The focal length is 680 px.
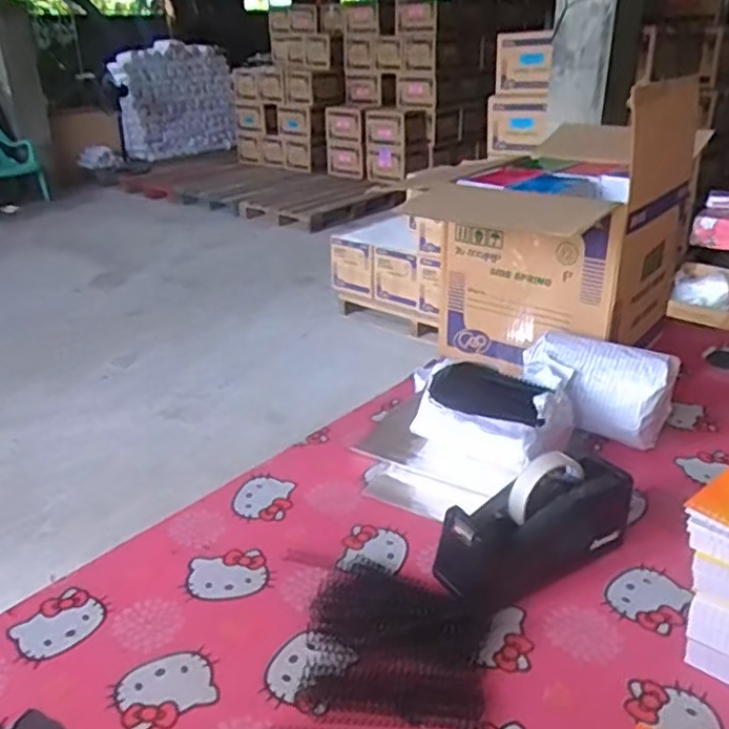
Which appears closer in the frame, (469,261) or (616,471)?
(616,471)

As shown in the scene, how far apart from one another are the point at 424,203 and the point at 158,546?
25.85 inches

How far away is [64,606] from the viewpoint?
67.6 centimetres

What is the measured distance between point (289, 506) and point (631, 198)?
0.603m

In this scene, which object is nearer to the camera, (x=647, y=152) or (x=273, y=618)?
(x=273, y=618)

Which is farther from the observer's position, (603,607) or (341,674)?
(603,607)

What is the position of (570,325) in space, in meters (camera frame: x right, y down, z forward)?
(0.309, -0.059, 1.021)

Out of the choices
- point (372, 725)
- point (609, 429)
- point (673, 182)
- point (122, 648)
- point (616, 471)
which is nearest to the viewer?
point (372, 725)

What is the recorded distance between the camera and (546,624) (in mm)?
645

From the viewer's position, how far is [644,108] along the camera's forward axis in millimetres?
874

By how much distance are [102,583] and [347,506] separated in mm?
279

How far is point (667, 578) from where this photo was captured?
69.8 cm

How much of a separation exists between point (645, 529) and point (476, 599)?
0.245m

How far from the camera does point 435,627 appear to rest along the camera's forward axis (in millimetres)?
624

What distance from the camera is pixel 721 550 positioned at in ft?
1.739

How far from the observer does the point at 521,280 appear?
3.407 ft

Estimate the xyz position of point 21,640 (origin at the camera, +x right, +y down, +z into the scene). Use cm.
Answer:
(-31.9, 25.6, 63.5)

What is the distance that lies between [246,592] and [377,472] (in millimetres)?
247

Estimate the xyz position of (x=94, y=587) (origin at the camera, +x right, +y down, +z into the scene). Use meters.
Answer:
(-0.273, 0.226, 0.690)

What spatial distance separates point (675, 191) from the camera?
1064 mm

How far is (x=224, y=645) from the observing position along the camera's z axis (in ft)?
2.064

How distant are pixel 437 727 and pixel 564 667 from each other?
13.3 centimetres

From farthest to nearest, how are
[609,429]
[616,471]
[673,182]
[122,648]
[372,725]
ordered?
[673,182] → [609,429] → [616,471] → [122,648] → [372,725]
